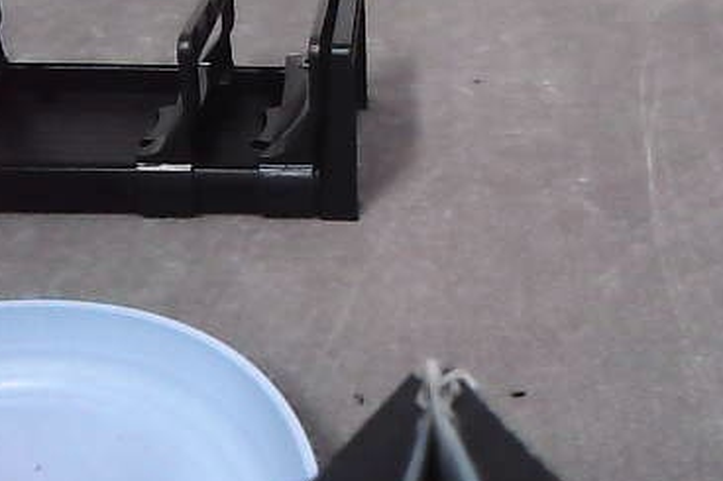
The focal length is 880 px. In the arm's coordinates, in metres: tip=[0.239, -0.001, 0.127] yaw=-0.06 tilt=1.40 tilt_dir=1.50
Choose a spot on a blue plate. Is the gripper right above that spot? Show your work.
Blue plate: pixel (14, 464)
Spot straight below the gripper: below the picture
Offset right in the picture ≈ -0.122 m
Offset up in the picture ≈ 0.100 m
Picture right, in the arm's axes = (cos(yaw), sin(yaw)) = (cos(-0.06), sin(-0.06)) = (0.998, -0.060)
Picture up, in the arm's axes = (-sin(yaw), cos(yaw)) = (0.060, 0.998)
Move = offset right × picture right + offset up × picture up = -0.122 × (0.998, -0.060) + 0.100 × (0.060, 0.998) = (-0.116, 0.107) m
New position = tip + move = (0.239, -0.001) + (-0.116, 0.107) = (0.123, 0.106) m
Length of the move = √((-0.116)² + 0.107²) = 0.158 m
Lined up (within 0.02 m)? 0.158 ≥ 0.02, so no
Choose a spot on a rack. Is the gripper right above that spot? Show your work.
Rack: pixel (93, 108)
Spot straight below the gripper: below the picture
Offset right in the picture ≈ -0.168 m
Offset up in the picture ≈ 0.313 m
Picture right, in the arm's axes = (cos(yaw), sin(yaw)) = (cos(-0.06), sin(-0.06)) = (0.998, -0.060)
Picture up, in the arm's axes = (-sin(yaw), cos(yaw)) = (0.060, 0.998)
Move = offset right × picture right + offset up × picture up = -0.168 × (0.998, -0.060) + 0.313 × (0.060, 0.998) = (-0.149, 0.322) m
New position = tip + move = (0.239, -0.001) + (-0.149, 0.322) = (0.090, 0.321) m
Length of the move = √((-0.149)² + 0.322²) = 0.355 m
Lined up (within 0.02 m)? 0.355 ≥ 0.02, so no
